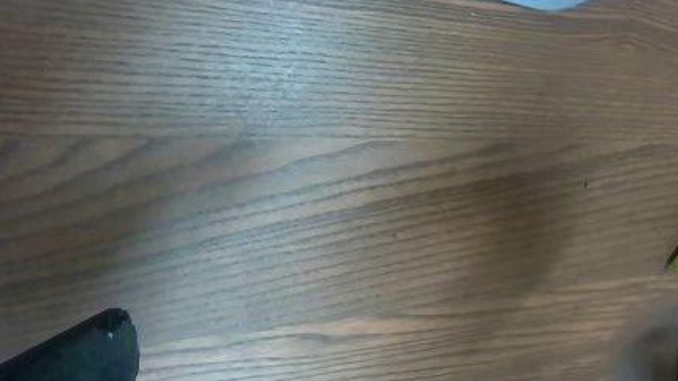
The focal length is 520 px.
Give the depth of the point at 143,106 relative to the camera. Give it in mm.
Roughly 289 millimetres
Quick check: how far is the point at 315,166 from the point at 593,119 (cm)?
Roughly 23 centimetres
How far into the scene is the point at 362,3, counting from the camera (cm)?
Roughly 31 centimetres
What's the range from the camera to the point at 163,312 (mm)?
Roughly 313 millimetres
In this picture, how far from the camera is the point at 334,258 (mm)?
Roughly 340 millimetres
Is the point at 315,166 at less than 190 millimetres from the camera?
No
